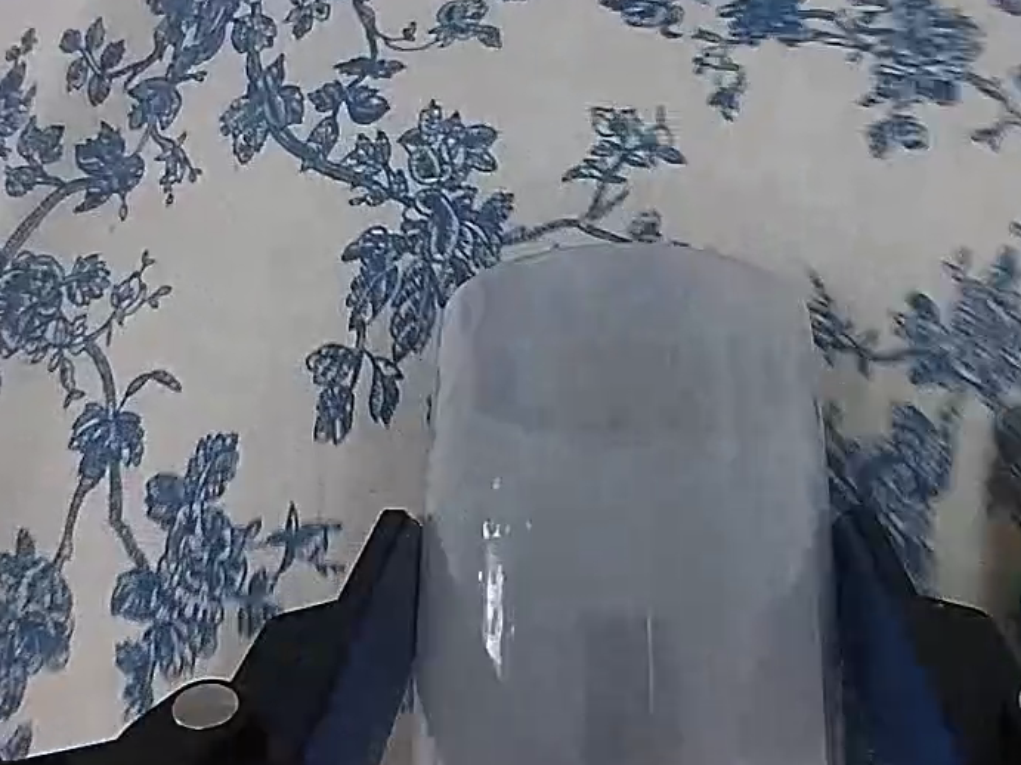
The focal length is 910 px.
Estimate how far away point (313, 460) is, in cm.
15.7
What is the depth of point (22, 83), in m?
0.195
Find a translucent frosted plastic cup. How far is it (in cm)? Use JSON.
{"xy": [624, 595], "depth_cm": 9.8}
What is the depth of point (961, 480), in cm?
15.4
